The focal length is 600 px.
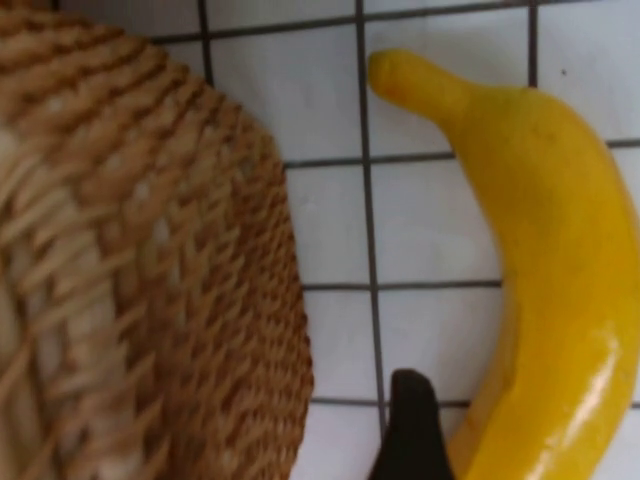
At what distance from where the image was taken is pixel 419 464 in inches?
3.28

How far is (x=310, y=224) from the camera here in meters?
0.21

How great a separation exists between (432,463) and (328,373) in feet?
0.45

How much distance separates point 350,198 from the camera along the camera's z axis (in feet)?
0.67

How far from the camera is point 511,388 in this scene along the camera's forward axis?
0.18 m

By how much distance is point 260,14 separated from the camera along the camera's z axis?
0.20 metres

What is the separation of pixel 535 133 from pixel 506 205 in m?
0.02

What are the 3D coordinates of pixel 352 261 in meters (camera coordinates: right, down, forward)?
(0.012, 0.003, 0.210)

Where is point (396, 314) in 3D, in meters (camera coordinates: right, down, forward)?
(0.027, 0.021, 0.211)

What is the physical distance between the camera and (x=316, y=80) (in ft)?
0.65

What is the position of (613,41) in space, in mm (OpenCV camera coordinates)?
(88, -63, 182)

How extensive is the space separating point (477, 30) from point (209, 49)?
0.09 metres

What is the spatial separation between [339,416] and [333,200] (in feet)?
0.26

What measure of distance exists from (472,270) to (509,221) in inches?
1.57

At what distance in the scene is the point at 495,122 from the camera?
163mm

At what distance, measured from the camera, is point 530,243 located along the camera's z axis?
0.536 feet

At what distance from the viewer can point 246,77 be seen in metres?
0.20

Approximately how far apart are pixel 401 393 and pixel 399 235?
4.22 inches
